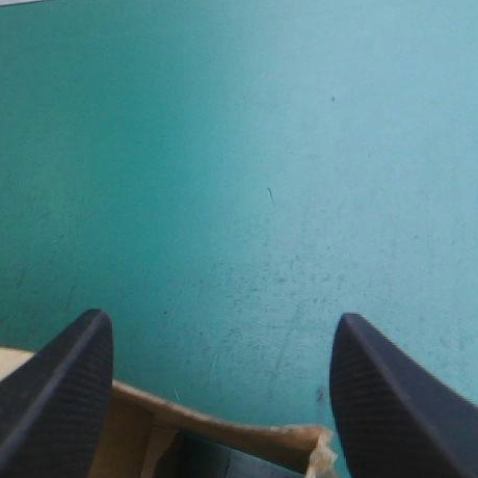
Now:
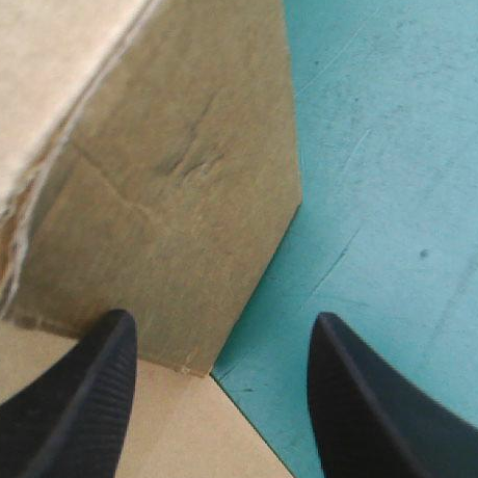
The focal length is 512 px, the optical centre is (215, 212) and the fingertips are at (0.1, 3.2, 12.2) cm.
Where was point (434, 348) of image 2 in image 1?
out of view
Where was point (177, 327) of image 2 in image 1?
out of view
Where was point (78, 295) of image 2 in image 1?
out of view
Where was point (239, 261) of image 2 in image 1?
out of view
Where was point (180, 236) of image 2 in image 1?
out of view
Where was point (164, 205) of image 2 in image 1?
out of view
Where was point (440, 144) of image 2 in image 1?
[267, 351]
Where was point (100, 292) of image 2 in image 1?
out of view
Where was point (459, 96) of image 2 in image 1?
[268, 310]
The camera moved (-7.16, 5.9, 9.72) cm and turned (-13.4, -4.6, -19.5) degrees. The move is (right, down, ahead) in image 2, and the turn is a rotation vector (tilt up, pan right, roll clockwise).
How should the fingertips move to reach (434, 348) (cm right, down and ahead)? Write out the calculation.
In image 1: out of view, so can't triangulate
Depth by eye ≈ 24.5 cm
Right of the camera = (x - centre x) * depth / focal length = (434 - 215) * 24.5 / 512 = 10.5 cm
Down from the camera = (y - centre y) * depth / focal length = (348 - 212) * 24.5 / 512 = 6.5 cm
From the fingertips = (right, down, depth) - fingertips = (10.5, 6.5, 24.5) - (0.1, 3.2, 12.2) = (10.4, 3.3, 12.3) cm
Would the fingertips close on that exact spot? no
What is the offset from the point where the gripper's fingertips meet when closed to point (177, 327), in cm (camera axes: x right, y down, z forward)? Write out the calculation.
In image 1: out of view, so can't triangulate
Depth by eye ≈ 17.1 cm
Right of the camera = (x - centre x) * depth / focal length = (177 - 215) * 17.1 / 512 = -1.3 cm
Down from the camera = (y - centre y) * depth / focal length = (327 - 212) * 17.1 / 512 = 3.8 cm
From the fingertips = (right, down, depth) - fingertips = (-1.3, 3.8, 17.1) - (0.1, 3.2, 12.2) = (-1.4, 0.6, 4.9) cm
Would the fingertips close on that exact spot? no
